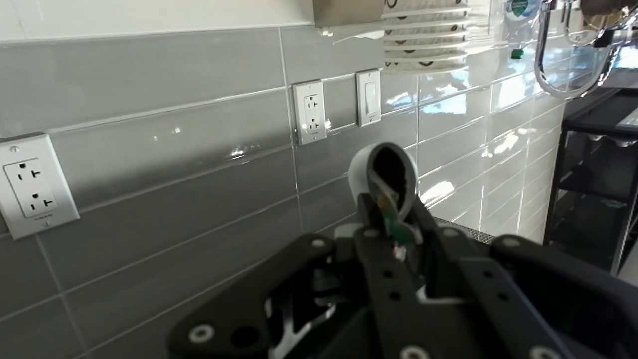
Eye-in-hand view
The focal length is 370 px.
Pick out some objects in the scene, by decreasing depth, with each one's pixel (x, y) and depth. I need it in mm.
black metal shelf: [587, 232], 1835 mm
black metal shelf: [597, 117], 1711 mm
black metal shelf: [607, 172], 1688 mm
chrome faucet: [613, 37], 1454 mm
white light switch: [368, 83], 781 mm
white electrical outlet: [309, 106], 690 mm
white electrical outlet: [36, 196], 441 mm

